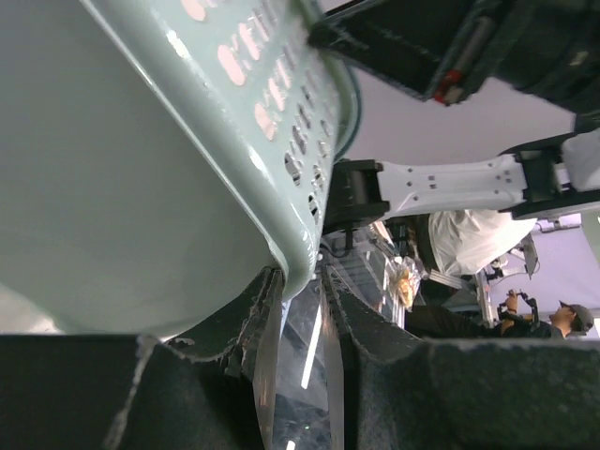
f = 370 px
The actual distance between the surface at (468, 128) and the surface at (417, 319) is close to 97 in.
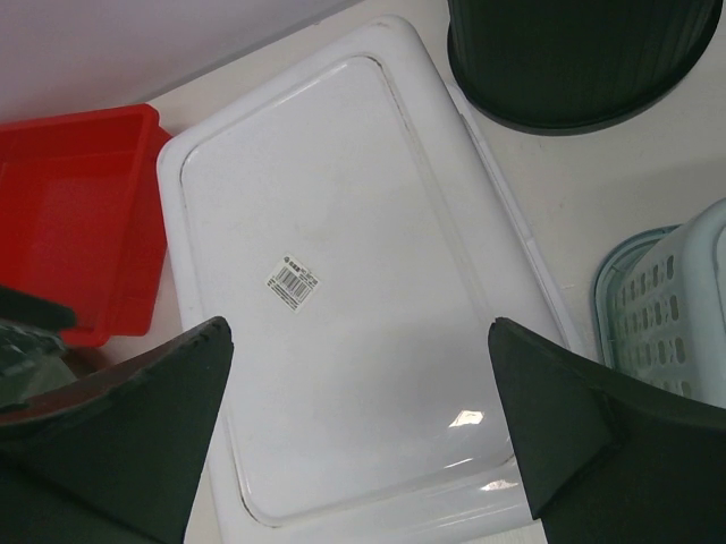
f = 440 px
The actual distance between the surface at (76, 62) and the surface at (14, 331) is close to 19 in.
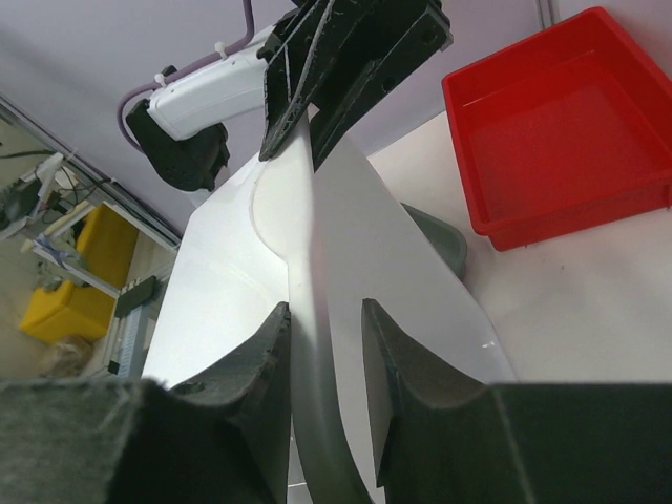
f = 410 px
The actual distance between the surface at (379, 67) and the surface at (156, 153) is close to 14 in.
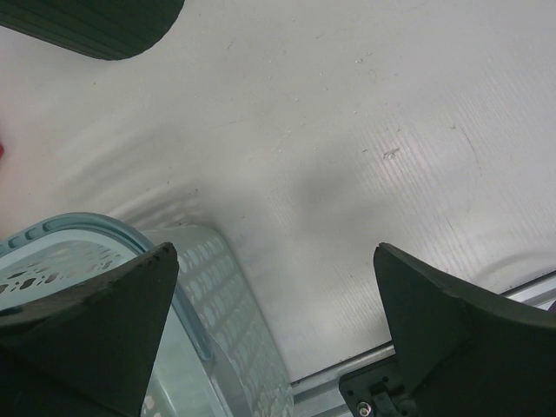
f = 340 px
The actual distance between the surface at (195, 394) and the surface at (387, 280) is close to 14 in.
